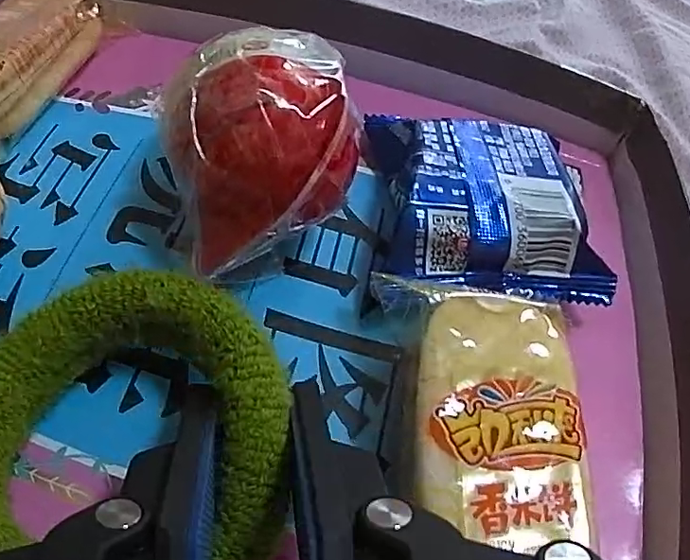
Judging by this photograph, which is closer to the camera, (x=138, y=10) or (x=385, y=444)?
(x=385, y=444)

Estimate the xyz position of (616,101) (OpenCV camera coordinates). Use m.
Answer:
(0.109, -0.068, 0.204)

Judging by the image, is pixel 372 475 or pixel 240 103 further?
pixel 240 103

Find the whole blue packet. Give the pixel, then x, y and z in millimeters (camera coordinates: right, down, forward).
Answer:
[492, 209], at (40, -18, 153)

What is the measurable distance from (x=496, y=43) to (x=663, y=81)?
5.15 inches

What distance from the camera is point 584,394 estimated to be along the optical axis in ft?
0.502

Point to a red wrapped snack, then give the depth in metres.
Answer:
(265,148), 0.126 metres

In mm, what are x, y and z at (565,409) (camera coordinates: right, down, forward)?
(49, 28, 119)

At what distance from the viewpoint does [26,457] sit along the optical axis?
0.373 feet

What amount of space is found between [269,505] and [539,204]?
0.351 feet

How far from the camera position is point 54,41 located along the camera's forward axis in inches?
6.71

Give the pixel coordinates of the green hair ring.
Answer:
(114,433)

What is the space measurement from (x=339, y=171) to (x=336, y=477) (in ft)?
0.244

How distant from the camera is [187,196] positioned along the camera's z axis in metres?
0.138

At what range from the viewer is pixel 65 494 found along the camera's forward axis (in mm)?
112

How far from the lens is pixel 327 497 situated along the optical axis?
3.29 inches

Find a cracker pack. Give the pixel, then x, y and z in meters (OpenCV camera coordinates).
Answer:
(9, 58), at (-0.107, -0.072, 0.156)

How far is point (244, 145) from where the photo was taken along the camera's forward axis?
126mm

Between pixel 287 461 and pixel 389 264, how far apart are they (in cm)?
6.9

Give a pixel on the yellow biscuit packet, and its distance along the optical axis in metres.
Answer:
[506, 424], 0.115 metres

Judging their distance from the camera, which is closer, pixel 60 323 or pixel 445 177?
pixel 60 323

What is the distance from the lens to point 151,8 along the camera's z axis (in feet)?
0.677
